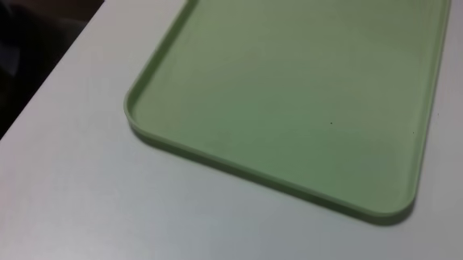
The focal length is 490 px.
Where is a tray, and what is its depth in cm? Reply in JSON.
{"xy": [306, 96], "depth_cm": 45.9}
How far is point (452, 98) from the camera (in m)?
0.482
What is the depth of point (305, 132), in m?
0.437
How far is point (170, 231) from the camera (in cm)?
37.7
